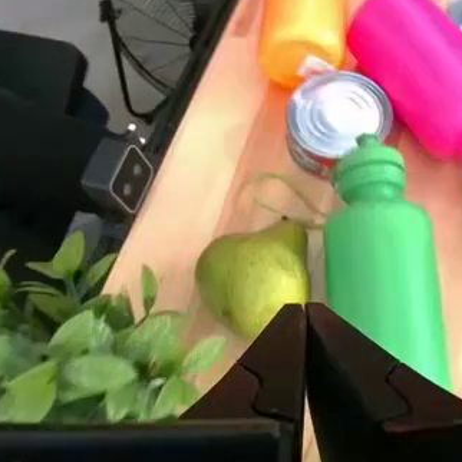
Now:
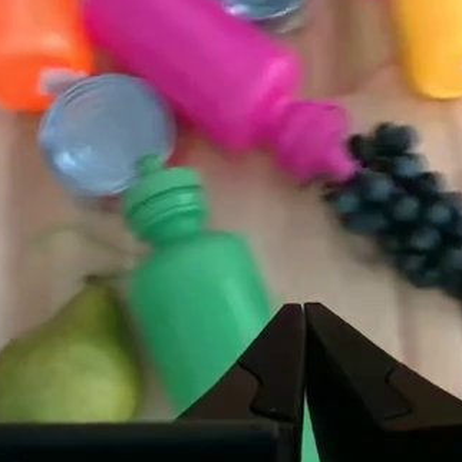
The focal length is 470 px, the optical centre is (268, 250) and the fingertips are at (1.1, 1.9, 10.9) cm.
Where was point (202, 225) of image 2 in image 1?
[398, 196]
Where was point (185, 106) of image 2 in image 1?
[405, 109]
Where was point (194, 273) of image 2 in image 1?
[385, 222]
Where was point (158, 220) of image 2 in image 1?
[365, 181]
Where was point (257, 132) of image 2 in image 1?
out of view
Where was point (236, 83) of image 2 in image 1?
[457, 98]
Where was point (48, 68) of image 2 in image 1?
[311, 56]
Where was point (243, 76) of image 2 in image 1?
out of view
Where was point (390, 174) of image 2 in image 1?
out of view
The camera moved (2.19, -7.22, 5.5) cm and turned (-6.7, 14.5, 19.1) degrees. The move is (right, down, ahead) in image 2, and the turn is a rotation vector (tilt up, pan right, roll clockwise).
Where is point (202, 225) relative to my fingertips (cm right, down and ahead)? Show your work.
Match in image 1: (398, 196)
Lens distortion: small
Without the rotation = (398, 196) rotated by (6.7, -14.5, -19.1) degrees = (246, 123)
Shift in y = 123 - 225 = -102 px
Pixels from centre = 123 - 250 = -127 px
Depth = (focal length * move down - pixels from centre * move ahead) / shift = (470 * (-7.22) - (-127) * 5.5) / (-102) = (-3393.4 - (-698.5)) / (-102) = -2694.9 / (-102) = 26.4 cm
Right of the camera = (x - centre x) * depth / focal length = (202 - 268) * 26.4 / 470 = -3.7 cm
Down from the camera = (y - centre y) * depth / focal length = (225 - 250) * 26.4 / 470 = -1.4 cm
From the fingertips = (right, down, depth) - fingertips = (-3.7, -1.4, 26.4) - (1.1, 1.9, 10.9) = (-4.8, -3.3, 15.5) cm
Between the fingers? no
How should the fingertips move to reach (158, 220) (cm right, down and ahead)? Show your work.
Match in image 1: (365, 181)
Lens distortion: small
Without the rotation = (365, 181) rotated by (6.7, -14.5, -19.1) degrees = (210, 117)
Shift in y = 117 - 220 = -103 px
Pixels from centre = 117 - 250 = -133 px
Depth = (focal length * move down - pixels from centre * move ahead) / shift = (470 * (-7.22) - (-133) * 5.5) / (-103) = (-3393.4 - (-731.5)) / (-103) = -2661.9 / (-103) = 25.8 cm
Right of the camera = (x - centre x) * depth / focal length = (158 - 268) * 25.8 / 470 = -6.0 cm
Down from the camera = (y - centre y) * depth / focal length = (220 - 250) * 25.8 / 470 = -1.6 cm
From the fingertips = (right, down, depth) - fingertips = (-6.0, -1.6, 25.8) - (1.1, 1.9, 10.9) = (-7.1, -3.5, 14.9) cm
Between the fingers? no
